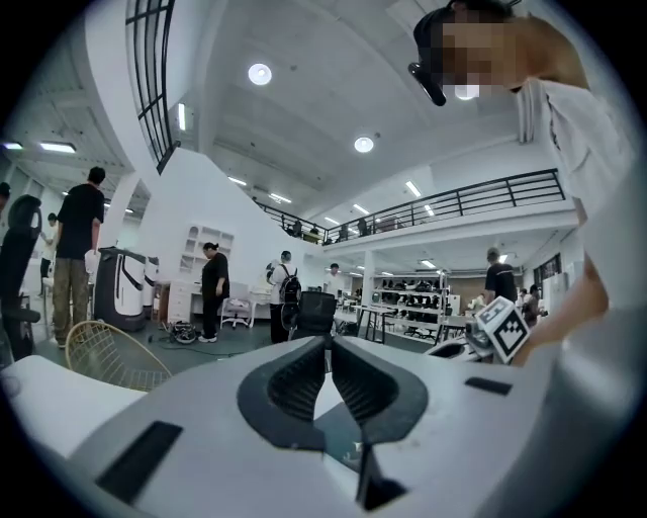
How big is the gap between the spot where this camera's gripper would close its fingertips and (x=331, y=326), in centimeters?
204.5

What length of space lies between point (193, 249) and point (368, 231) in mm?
5009

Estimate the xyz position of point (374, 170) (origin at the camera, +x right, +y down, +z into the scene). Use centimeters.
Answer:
(173.0, -318.4, 482.9)

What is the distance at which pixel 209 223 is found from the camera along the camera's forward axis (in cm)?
273.2

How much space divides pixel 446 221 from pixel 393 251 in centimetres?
179.3

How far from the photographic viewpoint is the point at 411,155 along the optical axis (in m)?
3.783

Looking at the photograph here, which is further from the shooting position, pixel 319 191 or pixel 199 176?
pixel 319 191

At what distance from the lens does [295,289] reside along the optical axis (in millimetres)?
2436

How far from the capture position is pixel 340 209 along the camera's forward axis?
7815 millimetres

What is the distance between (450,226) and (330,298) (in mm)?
3026

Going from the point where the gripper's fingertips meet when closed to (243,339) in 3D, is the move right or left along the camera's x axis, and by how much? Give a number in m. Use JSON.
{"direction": "left", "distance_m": 1.379}

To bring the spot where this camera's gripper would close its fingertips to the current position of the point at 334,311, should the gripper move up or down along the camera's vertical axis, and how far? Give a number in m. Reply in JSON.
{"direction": "down", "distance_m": 0.665}

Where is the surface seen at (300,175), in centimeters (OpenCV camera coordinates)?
(-111.2, -371.9, 615.9)

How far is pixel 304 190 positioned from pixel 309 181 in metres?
0.744

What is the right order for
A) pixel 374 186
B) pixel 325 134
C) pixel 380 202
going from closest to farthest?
pixel 325 134 < pixel 374 186 < pixel 380 202

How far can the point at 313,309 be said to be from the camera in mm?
2008

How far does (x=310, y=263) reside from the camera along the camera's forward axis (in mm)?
6703

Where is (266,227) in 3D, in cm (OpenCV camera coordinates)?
(-150.1, -82.2, 364.0)

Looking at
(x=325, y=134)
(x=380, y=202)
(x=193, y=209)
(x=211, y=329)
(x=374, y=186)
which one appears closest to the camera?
(x=211, y=329)

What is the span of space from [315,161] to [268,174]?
243.2cm

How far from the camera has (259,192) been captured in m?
7.365

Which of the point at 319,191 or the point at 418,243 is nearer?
the point at 418,243

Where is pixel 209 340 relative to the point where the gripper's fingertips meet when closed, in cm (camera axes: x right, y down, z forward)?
(-171.8, 113.8, 165.1)

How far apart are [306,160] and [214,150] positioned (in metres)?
4.048

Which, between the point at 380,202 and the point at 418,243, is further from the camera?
the point at 380,202

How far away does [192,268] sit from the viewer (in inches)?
94.57

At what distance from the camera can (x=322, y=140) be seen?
170.84 inches
